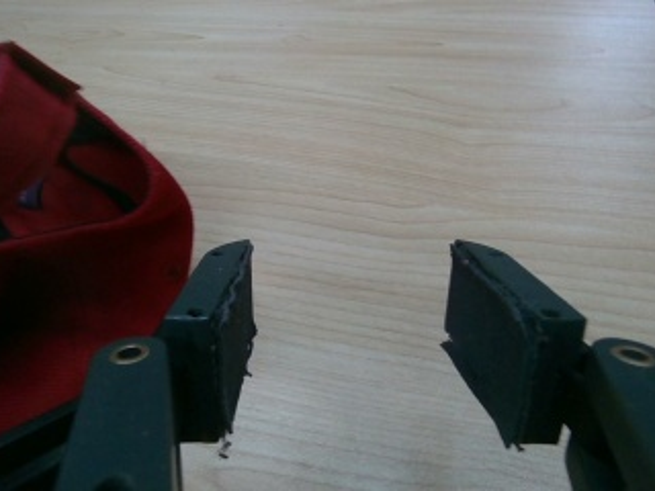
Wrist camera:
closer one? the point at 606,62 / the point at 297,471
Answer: point at 297,471
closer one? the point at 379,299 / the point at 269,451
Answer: point at 269,451
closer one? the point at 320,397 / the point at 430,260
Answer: point at 320,397
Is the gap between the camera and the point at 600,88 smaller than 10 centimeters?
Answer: No
